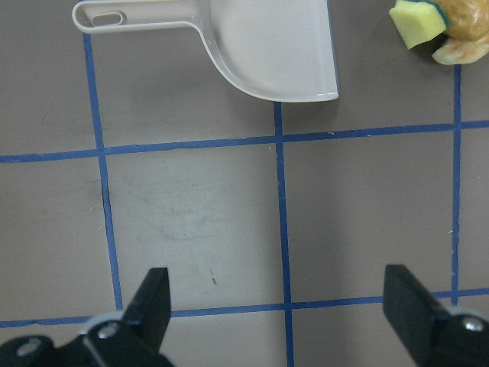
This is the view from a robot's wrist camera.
1. How far should I advance the hand so its fingertips are level with the dustpan located at [270, 46] in millimetres? A rough figure will do. Leave out the unit.
331
2. In the picture from the camera on the wrist, what's the up/down difference between the dustpan located at [270, 46] and the gripper's direction line in millimetres? A rough figure will do.
up by 147
